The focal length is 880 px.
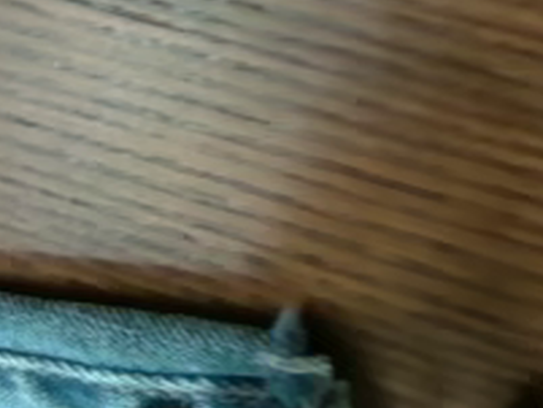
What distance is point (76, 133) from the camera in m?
0.095

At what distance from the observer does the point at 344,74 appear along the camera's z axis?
3.07 inches

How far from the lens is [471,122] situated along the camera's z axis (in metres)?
0.076

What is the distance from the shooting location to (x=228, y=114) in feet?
0.281

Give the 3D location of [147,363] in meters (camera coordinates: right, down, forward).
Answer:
(-0.015, 0.019, 0.109)

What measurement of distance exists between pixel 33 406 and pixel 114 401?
0.014m

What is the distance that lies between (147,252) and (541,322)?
0.146 feet

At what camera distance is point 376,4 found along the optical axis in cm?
7.2

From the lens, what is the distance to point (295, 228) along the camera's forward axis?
0.092 meters

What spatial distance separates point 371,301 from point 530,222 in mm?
21

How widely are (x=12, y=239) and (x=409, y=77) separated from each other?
5.7 cm

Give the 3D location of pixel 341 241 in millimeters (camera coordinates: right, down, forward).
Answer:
(7, 4, 91)

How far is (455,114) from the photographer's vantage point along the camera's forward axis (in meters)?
0.076

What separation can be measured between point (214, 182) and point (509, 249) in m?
0.031

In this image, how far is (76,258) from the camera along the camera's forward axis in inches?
4.26

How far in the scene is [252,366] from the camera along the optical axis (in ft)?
0.338

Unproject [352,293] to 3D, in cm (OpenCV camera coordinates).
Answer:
(0.9, 0.9, 9.5)

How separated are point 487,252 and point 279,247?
0.022 meters

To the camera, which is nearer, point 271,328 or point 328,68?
point 328,68
